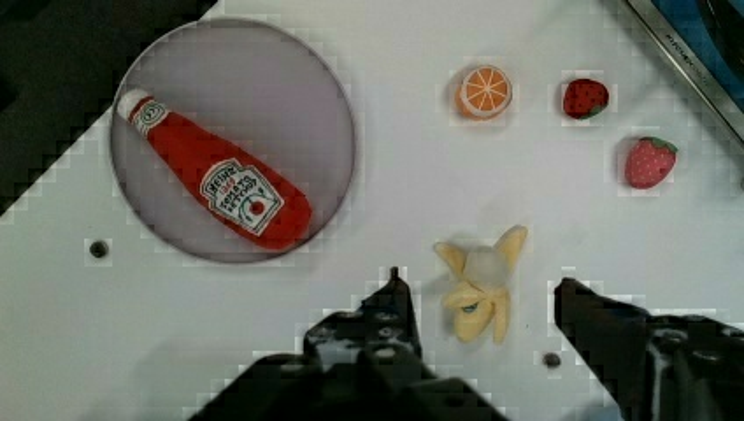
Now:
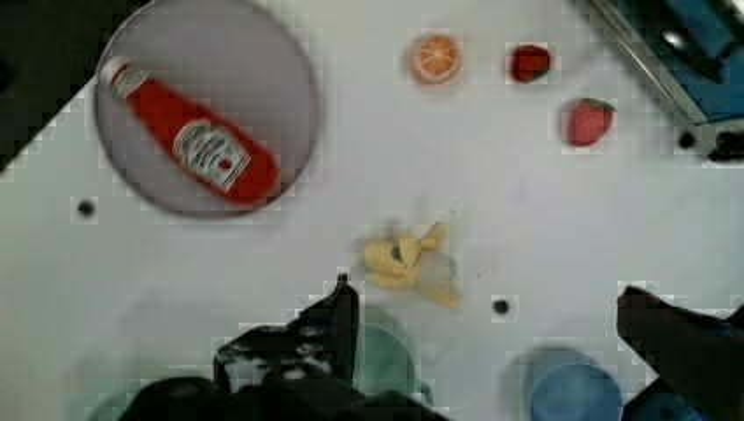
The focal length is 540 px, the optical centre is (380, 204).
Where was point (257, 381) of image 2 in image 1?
on the gripper
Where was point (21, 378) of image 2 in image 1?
out of view
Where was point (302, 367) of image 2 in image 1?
on the gripper
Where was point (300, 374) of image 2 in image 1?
on the gripper
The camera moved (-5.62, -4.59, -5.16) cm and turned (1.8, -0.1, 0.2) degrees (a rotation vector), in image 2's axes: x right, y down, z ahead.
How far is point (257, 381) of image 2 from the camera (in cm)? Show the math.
Match in image 1: it moves with the camera, so can't triangulate
Depth ~ 10.6 cm
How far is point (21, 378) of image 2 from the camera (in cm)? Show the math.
Match in image 1: out of view, so can't triangulate
Depth ~ 59.5 cm
